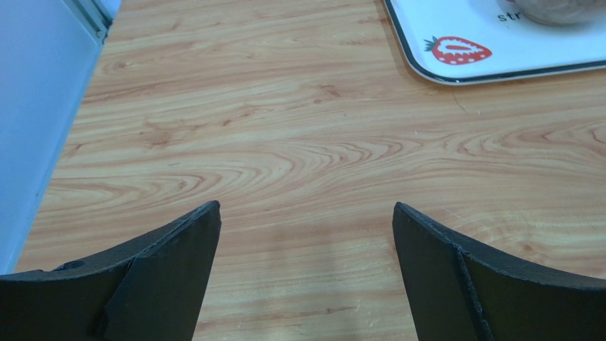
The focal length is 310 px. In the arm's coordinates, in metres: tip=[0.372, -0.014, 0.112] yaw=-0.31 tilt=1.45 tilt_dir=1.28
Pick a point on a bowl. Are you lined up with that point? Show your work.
Bowl: at (565, 17)
Where the gripper would land, going straight down: (322, 269)
Error right in the image: about 0.252 m
Error up in the image: about 0.237 m
Image right, in the arm's axes = (cos(yaw), sin(yaw)) = (cos(-0.31), sin(-0.31)) = (0.952, -0.305)
Image up, in the arm's axes = (-sin(yaw), cos(yaw)) = (0.305, 0.952)
Move = error right * image right + error up * image up = 0.252 * (0.952, -0.305) + 0.237 * (0.305, 0.952) = (0.312, 0.149) m
Target = tip + move = (0.372, -0.014) + (0.312, 0.149) = (0.684, 0.135) m
Length of the move = sqrt(0.312^2 + 0.149^2) = 0.346 m
Lined up (within 0.02 m)? 0.346 >= 0.02, so no
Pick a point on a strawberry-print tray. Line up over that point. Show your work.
Strawberry-print tray: at (472, 43)
Where the gripper would land, going straight down: (322, 269)
Error right in the image: about 0.169 m
Error up in the image: about 0.238 m
Image right, in the arm's axes = (cos(yaw), sin(yaw)) = (cos(-0.31), sin(-0.31)) = (0.952, -0.305)
Image up, in the arm's axes = (-sin(yaw), cos(yaw)) = (0.305, 0.952)
Move = error right * image right + error up * image up = 0.169 * (0.952, -0.305) + 0.238 * (0.305, 0.952) = (0.233, 0.175) m
Target = tip + move = (0.372, -0.014) + (0.233, 0.175) = (0.605, 0.161) m
Length of the move = sqrt(0.233^2 + 0.175^2) = 0.291 m
Lined up before moving (within 0.02 m)? 0.291 >= 0.02, so no
